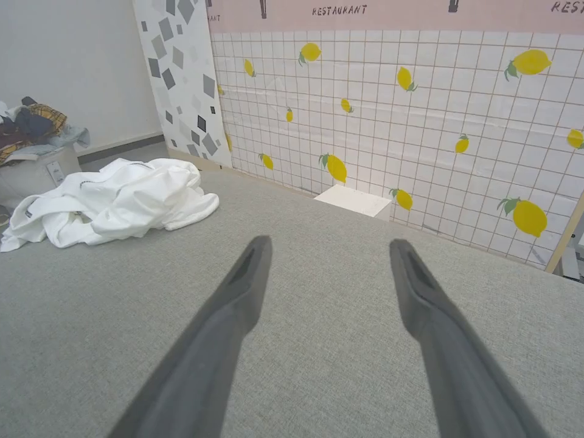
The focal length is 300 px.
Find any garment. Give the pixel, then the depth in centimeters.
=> <113, 204>, 39.2 cm
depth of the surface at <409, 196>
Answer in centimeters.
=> 90.2 cm
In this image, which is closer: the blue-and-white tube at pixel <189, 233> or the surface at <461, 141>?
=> I can't answer that: there isn't a blue-and-white tube in the photo.
